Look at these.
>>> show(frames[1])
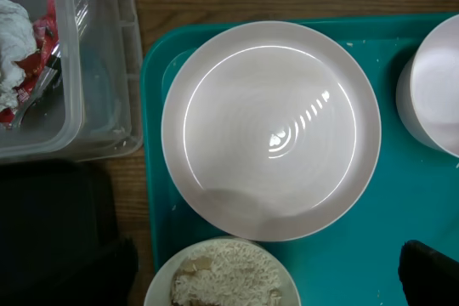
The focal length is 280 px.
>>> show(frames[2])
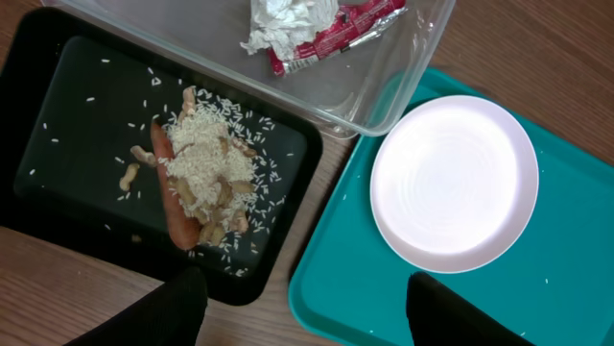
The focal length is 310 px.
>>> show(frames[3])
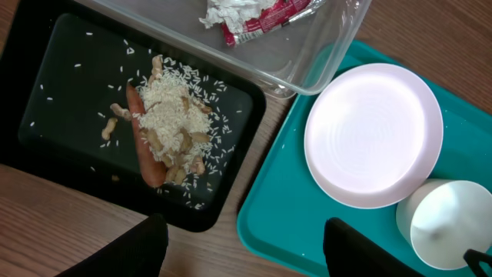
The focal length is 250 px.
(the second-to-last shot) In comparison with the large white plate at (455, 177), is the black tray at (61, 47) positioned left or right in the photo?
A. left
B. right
A.
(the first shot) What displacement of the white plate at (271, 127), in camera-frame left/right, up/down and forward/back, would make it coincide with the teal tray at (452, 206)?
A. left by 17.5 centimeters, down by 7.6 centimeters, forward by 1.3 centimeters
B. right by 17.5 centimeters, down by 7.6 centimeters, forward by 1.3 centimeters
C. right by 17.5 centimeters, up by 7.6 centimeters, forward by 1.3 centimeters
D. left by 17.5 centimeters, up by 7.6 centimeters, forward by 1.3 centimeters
B.
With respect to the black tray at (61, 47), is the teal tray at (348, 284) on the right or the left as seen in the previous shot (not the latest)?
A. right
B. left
A.
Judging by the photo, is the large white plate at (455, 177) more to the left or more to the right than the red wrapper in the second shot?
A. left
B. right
B.
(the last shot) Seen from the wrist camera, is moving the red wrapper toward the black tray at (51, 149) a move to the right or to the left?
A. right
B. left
B.
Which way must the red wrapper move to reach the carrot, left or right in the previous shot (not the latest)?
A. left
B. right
A.
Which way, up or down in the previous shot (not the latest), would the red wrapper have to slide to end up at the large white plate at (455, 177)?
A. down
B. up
A.
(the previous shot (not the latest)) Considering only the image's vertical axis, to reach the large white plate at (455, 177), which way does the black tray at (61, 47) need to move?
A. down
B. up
A.
